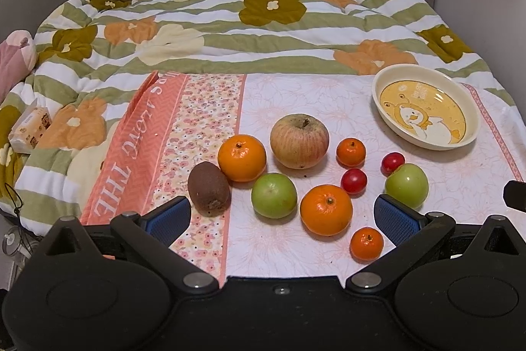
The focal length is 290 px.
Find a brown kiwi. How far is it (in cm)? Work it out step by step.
Pixel: (207, 184)
Endpoints: (188, 191), (227, 180)
Size in the image = √((227 - 188)² + (191 - 180)²) = 41 px
True size ≈ 4.8 cm
Depth = focal length · true size / size in the image = 290 · 4.8 / 41 = 34.0 cm
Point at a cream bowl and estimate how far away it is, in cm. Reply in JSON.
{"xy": [402, 72], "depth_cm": 47.9}
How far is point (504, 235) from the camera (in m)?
0.07
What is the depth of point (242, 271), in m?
0.28
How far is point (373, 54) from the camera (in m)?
0.86
